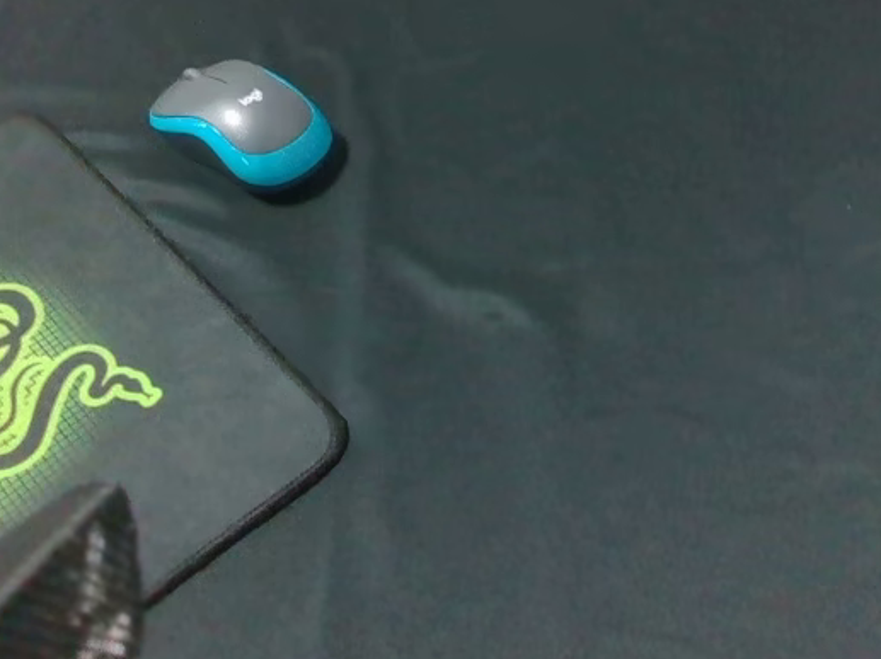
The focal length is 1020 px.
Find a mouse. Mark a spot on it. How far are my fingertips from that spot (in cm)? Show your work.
Where the fingertips would meet: at (529, 554), depth ~ 12.0 cm
Mouse: at (242, 126), depth ~ 46.4 cm
Forward = object depth - fingertip depth = 46.4 - 12.0 = 34.4 cm
Right of the fingertips ~ -11.6 cm
Down from the fingertips ~ -10.5 cm
Straight-line distance = sqrt(forward**2 + right**2 + down**2) = sqrt(34.4**2 + (-11.6)**2 + (-10.5)**2) = 37.8 cm
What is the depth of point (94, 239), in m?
0.472
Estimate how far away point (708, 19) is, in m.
0.566
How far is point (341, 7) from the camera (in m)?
0.584
